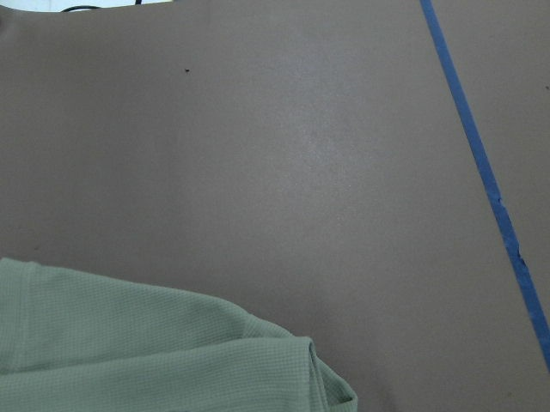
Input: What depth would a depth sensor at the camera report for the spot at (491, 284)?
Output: 26.7 cm
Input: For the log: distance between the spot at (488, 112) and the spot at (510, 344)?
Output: 17.7 cm
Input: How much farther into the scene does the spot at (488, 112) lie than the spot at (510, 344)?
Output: 6.3 cm
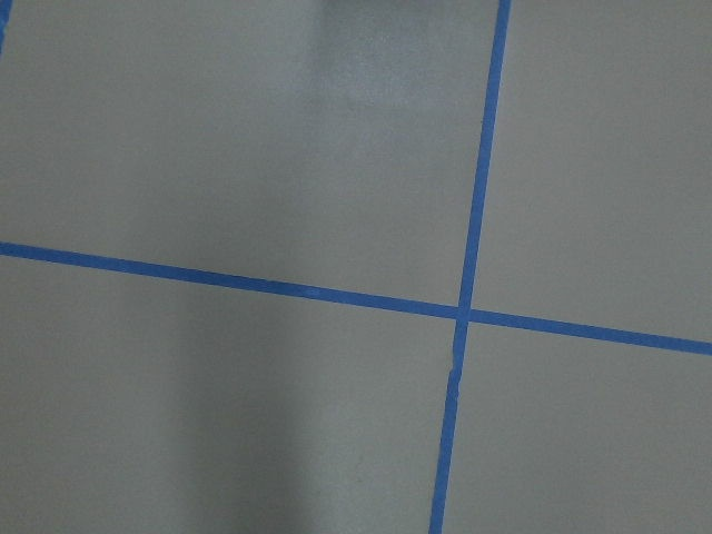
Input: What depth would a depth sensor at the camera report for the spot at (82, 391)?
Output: 39.3 cm
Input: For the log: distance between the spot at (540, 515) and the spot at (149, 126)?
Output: 43.3 cm
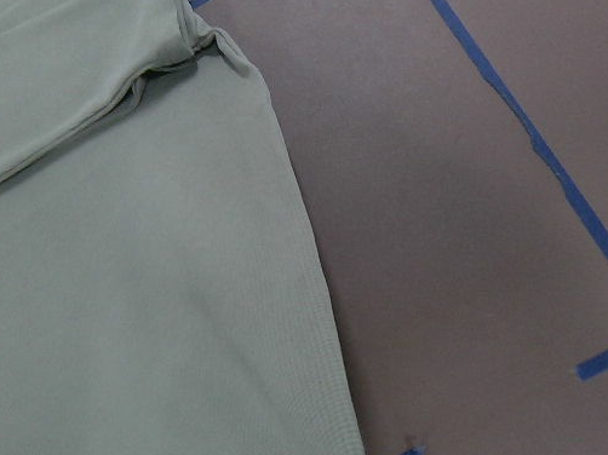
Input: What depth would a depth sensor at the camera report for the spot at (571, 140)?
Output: 37.9 cm
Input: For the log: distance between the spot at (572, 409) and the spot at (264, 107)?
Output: 30.0 cm
